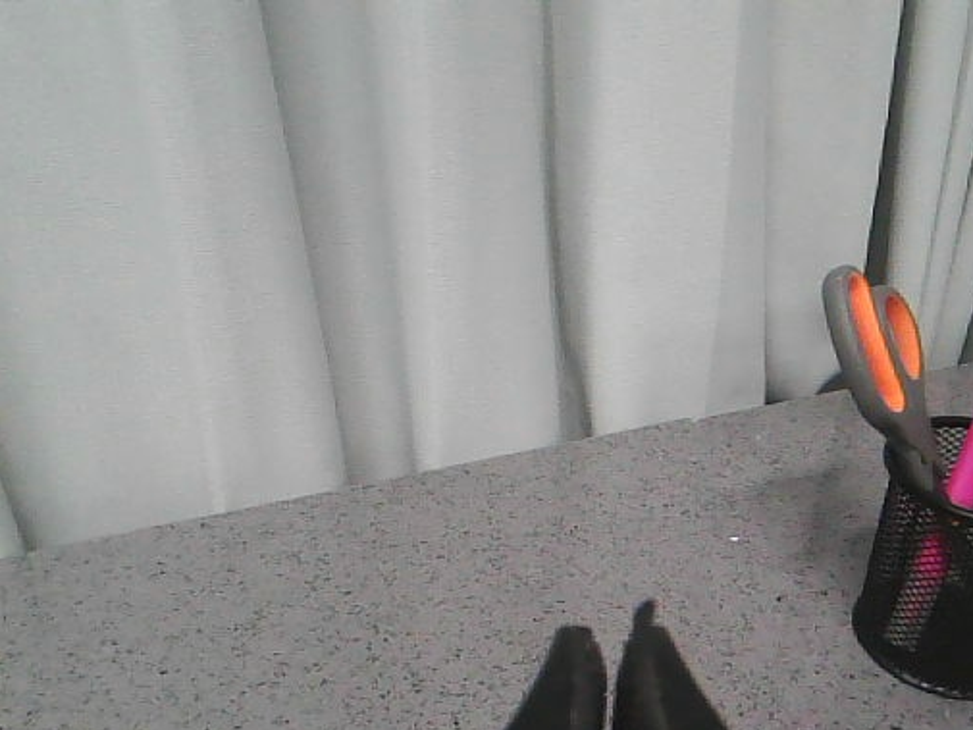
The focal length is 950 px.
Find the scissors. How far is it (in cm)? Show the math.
Pixel: (871, 322)
Opposite edges: (853, 268), (926, 489)
Apparent span = sqrt((926 - 853)^2 + (489 - 268)^2) = 233 px
True span ≈ 9.7 cm
Depth = focal length * true span / apparent span = 950 * 9.7 / 233 = 39.5 cm
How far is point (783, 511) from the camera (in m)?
0.536
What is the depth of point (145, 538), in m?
0.481
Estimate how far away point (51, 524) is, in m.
0.494
